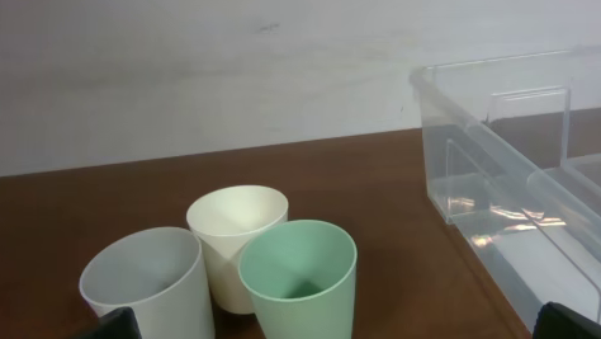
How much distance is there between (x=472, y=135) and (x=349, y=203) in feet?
0.684

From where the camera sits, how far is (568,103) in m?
0.421

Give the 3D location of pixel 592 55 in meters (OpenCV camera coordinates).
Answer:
(0.308, -0.121, 0.406)

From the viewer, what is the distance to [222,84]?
1.987 ft

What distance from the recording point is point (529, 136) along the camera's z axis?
17.23 inches

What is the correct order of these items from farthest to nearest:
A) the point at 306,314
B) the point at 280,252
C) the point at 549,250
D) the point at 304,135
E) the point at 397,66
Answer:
1. the point at 304,135
2. the point at 397,66
3. the point at 549,250
4. the point at 280,252
5. the point at 306,314

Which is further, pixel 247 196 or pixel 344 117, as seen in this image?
pixel 344 117

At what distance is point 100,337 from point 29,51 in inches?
24.57

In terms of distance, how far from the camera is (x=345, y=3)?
0.555 meters

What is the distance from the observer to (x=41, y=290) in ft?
1.331

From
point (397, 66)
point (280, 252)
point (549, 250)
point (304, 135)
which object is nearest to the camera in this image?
point (280, 252)

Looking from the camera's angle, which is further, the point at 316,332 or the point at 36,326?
the point at 36,326

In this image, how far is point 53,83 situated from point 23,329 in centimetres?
36.6

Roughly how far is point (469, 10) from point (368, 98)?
0.185 meters

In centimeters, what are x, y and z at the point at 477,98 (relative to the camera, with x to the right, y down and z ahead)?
(18.6, -7.5, 41.9)

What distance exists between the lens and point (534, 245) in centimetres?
35.2

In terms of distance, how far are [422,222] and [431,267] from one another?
0.068 m

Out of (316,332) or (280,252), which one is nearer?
(316,332)

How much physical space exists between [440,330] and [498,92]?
0.259 meters

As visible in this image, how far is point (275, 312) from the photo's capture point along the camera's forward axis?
238 millimetres

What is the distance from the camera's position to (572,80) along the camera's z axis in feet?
1.360

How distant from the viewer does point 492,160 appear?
25.2cm

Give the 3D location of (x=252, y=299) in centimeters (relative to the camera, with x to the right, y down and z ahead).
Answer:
(-2.8, 7.7, 24.6)
